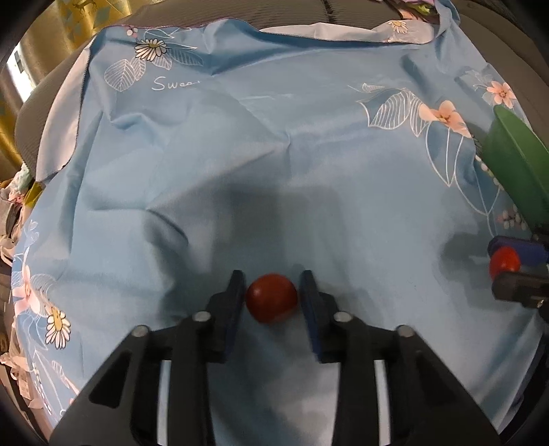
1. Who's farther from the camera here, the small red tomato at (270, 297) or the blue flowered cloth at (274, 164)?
the blue flowered cloth
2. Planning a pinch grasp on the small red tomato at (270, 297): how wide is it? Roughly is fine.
3 cm
